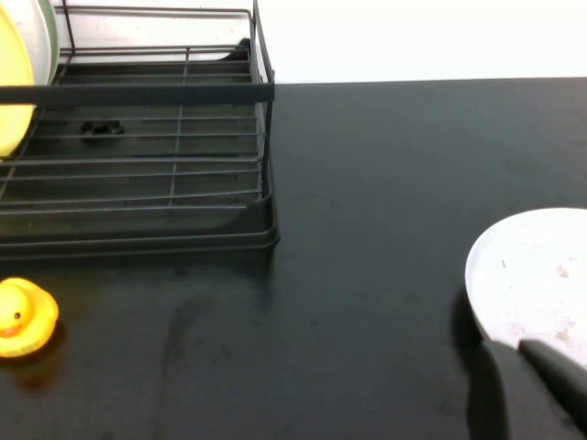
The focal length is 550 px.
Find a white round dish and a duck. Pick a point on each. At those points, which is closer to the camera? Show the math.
White round dish: at (526, 263), depth ≈ 43.5 cm
Duck: at (29, 311), depth ≈ 34.5 cm
Depths: 34.5 < 43.5
Closer: duck
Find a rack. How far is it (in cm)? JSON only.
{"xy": [141, 158], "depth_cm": 51.4}
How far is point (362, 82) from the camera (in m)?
0.670
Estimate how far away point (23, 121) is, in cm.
45.2
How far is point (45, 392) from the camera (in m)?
0.336
